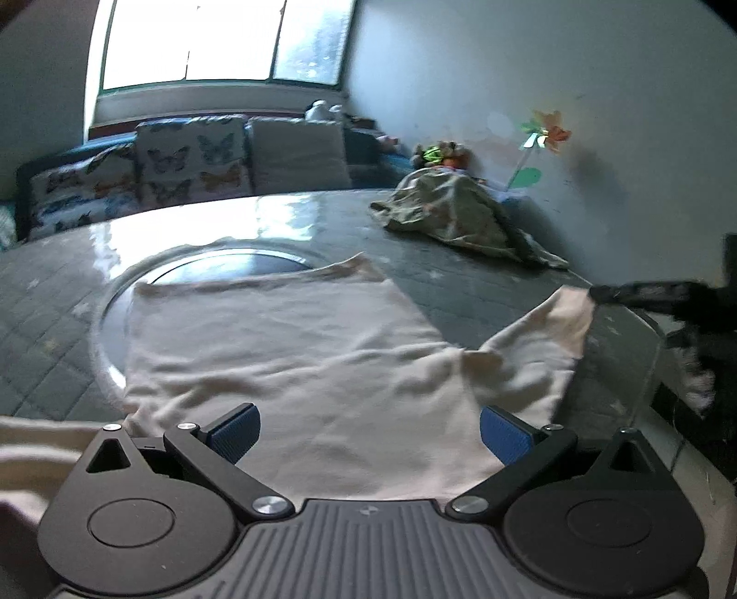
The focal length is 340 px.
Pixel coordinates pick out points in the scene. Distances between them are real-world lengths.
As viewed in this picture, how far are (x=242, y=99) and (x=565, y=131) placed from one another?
2.222 meters

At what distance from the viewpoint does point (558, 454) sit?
0.249 feet

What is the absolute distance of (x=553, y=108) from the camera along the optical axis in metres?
1.343

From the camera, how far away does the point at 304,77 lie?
93.15 inches

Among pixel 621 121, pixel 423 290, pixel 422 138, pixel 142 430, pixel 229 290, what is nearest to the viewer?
pixel 142 430

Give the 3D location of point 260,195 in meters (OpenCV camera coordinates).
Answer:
(-0.618, -0.720, 1.753)

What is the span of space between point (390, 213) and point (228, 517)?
23.94 inches

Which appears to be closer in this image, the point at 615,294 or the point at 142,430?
the point at 142,430

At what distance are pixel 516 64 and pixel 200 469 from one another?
2.186 metres

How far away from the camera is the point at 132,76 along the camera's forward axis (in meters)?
1.528

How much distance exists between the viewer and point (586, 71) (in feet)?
3.645

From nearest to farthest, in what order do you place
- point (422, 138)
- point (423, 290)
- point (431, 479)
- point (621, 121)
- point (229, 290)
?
point (431, 479), point (229, 290), point (423, 290), point (621, 121), point (422, 138)

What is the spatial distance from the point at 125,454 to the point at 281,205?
596 millimetres

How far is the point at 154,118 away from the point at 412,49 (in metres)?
1.870

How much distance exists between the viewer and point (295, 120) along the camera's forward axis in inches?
68.02

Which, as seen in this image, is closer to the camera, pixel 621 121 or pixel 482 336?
pixel 482 336

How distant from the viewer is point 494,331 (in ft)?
1.216

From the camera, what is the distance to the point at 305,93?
2360 millimetres

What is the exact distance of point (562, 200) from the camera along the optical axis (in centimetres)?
148.8

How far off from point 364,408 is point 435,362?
8.1 centimetres

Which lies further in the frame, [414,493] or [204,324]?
[204,324]

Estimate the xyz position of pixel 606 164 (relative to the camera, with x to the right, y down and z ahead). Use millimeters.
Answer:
(1137, -768, 1233)

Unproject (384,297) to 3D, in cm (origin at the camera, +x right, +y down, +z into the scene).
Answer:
(1.5, -2.9, 37.7)
